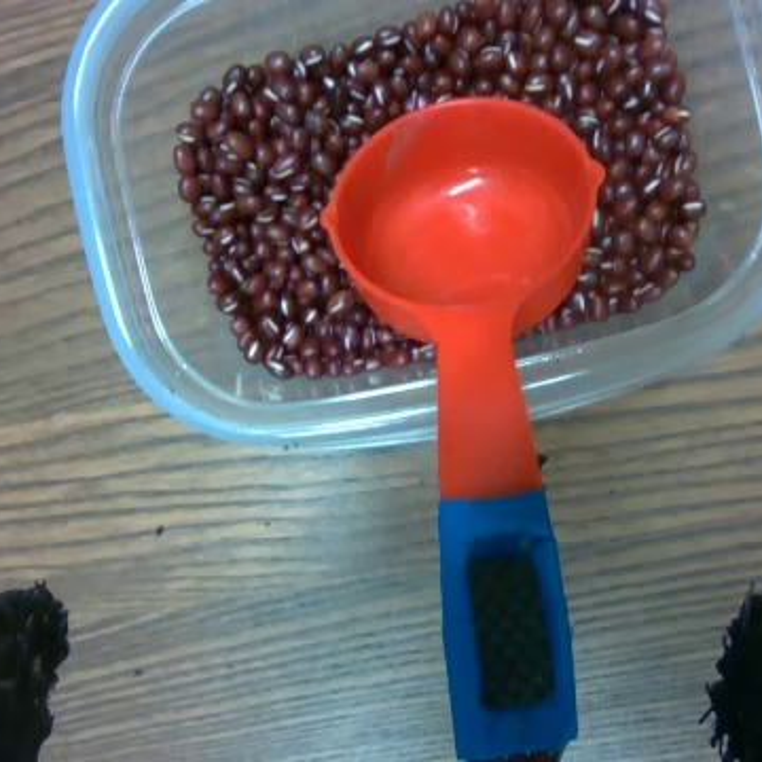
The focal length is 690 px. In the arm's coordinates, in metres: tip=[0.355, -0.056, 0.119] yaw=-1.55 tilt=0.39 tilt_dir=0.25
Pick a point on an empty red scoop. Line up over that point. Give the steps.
Empty red scoop: pixel (458, 223)
Going straight down, the gripper lands at: (420, 543)
Gap right in the picture ≈ 0.005 m
Gap up in the picture ≈ 0.071 m
Picture right, in the arm's axes = (cos(yaw), sin(yaw)) = (cos(-1.55), sin(-1.55)) = (0.021, -1.000)
Picture up, in the arm's axes = (-sin(yaw), cos(yaw)) = (1.000, 0.021)
Move = gap right × picture right + gap up × picture up = 0.005 × (0.021, -1.000) + 0.071 × (1.000, 0.021) = (0.071, -0.004) m
Target = tip + move = (0.355, -0.056) + (0.071, -0.004) = (0.426, -0.060) m
Distance to move = √(0.071² + (-0.004)²) = 0.071 m
Lined up to begin with (within 0.02 m)? 0.071 ≥ 0.02, so no
